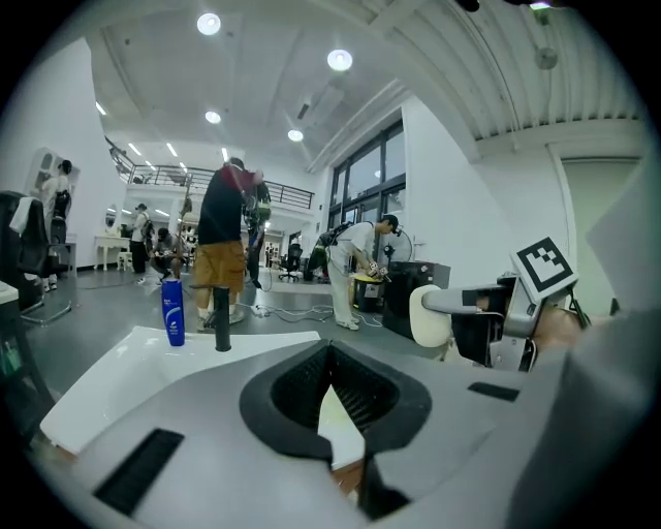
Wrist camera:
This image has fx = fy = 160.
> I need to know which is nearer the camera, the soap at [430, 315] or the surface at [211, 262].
The closer one is the soap at [430, 315].
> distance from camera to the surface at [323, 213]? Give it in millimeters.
I'd say 5650 mm.
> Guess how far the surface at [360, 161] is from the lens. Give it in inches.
Approximately 173.9 in.
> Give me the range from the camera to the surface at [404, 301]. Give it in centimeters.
167.1 cm or so.
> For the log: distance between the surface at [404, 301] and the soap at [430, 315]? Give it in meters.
The distance is about 1.683 m.
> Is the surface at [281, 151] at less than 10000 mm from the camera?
Yes.
